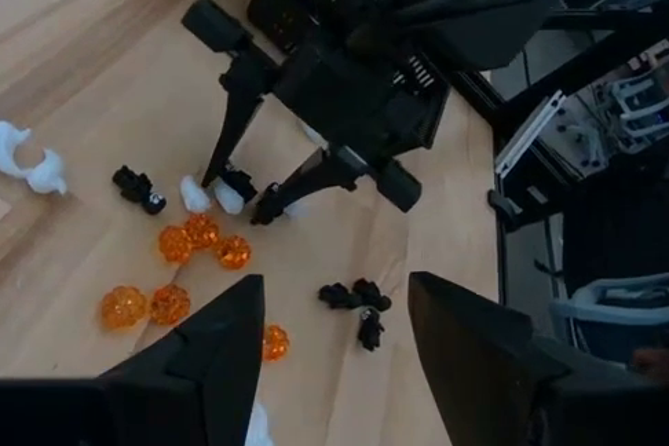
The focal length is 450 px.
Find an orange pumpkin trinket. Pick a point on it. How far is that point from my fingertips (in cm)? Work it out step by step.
Where the fingertips would meet: at (344, 294), depth ≈ 11.0 cm
Orange pumpkin trinket: at (170, 303), depth ≈ 25.7 cm
Ahead = object depth - fingertip depth = 25.7 - 11.0 = 14.7 cm
Right of the fingertips ≈ -8.7 cm
Down from the fingertips ≈ 3.1 cm
Straight-line distance = √(ahead² + right² + down²) = √(14.7² + (-8.7)² + 3.1²) = 17.4 cm
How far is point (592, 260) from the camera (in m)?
1.908
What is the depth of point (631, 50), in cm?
56.2
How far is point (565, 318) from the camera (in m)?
1.389
